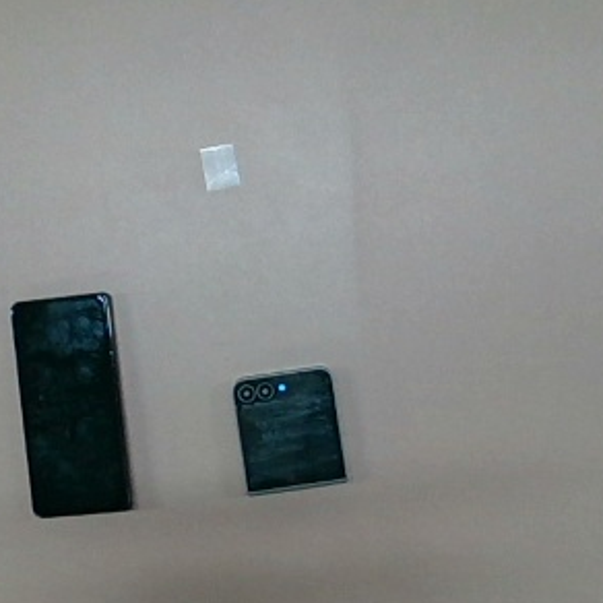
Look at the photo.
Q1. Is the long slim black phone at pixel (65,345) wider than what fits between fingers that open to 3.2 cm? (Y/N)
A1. Y

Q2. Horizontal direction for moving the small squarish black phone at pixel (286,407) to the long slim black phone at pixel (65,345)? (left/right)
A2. left

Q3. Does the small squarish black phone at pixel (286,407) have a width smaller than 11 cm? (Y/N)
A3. Y

